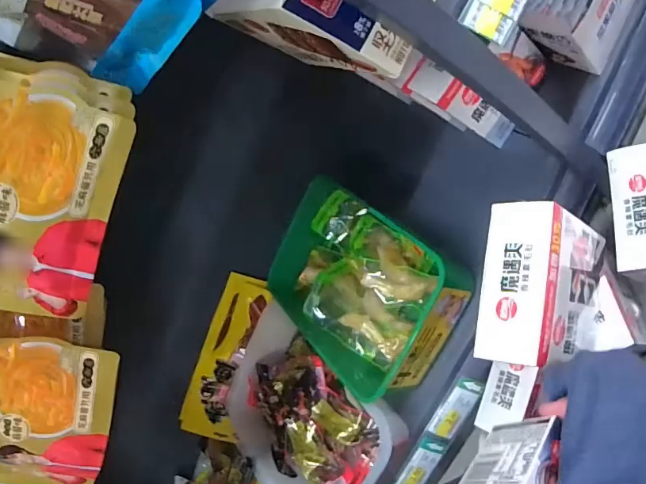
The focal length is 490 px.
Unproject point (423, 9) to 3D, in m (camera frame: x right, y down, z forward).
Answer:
(0.064, -0.162, 0.306)

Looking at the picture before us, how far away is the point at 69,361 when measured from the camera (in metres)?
0.390

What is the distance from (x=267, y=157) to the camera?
699 millimetres

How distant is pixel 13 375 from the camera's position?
1.149ft

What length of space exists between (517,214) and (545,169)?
7.68 inches

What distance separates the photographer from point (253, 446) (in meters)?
0.776

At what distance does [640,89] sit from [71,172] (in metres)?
0.630

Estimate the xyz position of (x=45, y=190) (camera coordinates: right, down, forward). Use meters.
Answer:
(-0.201, -0.037, 0.308)

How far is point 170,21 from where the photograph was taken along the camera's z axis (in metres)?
0.300

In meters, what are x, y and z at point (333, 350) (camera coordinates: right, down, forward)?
(0.014, 0.158, 0.696)

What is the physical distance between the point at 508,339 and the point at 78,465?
43.7 cm

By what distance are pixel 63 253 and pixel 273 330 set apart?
503 mm

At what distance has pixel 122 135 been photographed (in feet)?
1.078

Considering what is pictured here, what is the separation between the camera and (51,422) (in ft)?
1.237

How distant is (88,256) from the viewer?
0.350 meters

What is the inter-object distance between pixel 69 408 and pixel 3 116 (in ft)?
0.851

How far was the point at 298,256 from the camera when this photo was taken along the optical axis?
76.0 centimetres
